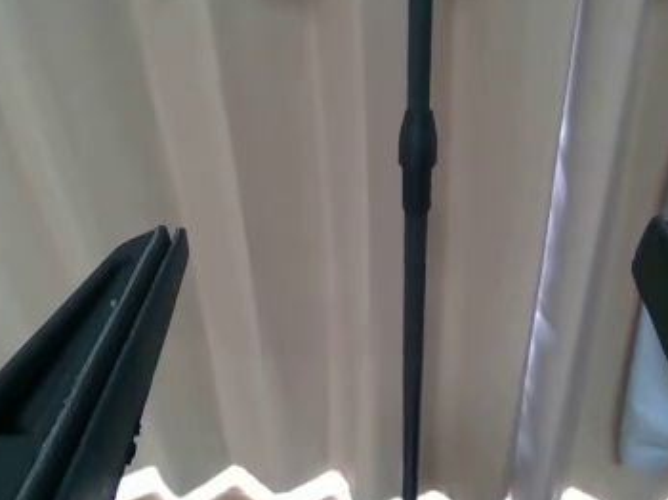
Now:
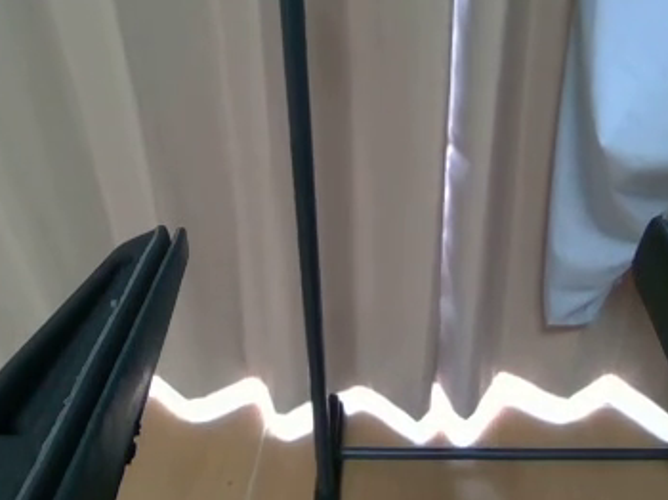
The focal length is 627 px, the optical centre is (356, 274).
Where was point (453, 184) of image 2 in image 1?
[538, 344]
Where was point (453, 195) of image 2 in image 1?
[537, 353]
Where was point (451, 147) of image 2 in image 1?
[539, 314]
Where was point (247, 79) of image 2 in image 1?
[354, 248]
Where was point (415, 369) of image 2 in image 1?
[490, 484]
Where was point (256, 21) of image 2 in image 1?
[368, 207]
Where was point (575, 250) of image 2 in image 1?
[655, 412]
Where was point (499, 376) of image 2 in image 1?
[569, 492]
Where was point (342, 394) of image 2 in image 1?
[416, 497]
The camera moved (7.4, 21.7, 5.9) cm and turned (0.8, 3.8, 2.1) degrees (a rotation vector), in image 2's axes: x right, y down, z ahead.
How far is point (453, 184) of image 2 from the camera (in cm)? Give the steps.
In image 1: (538, 344)
Lens distortion: small
Corrected for the turn = (538, 344) rotated by (-0.8, -3.8, -2.1) degrees = (497, 346)
Parallax in y = 346 − 184 = 162 px
Pixels from centre = 346 − 274 = 72 px
Depth = (focal length × move down − pixels from centre × move ahead) ÷ parallax = (627 × 21.7 − 72 × 5.9) ÷ 162 = (13605.9 − 424.8) ÷ 162 = 13181.1 ÷ 162 = 81.4 cm
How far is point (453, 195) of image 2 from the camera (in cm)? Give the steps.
In image 1: (537, 353)
Lens distortion: small
Corrected for the turn = (537, 353) rotated by (-0.8, -3.8, -2.1) degrees = (496, 355)
Parallax in y = 355 − 195 = 160 px
Pixels from centre = 355 − 274 = 81 px
Depth = (focal length × move down − pixels from centre × move ahead) ÷ parallax = (627 × 21.7 − 81 × 5.9) ÷ 160 = (13605.9 − 477.9) ÷ 160 = 13128 ÷ 160 = 82.0 cm
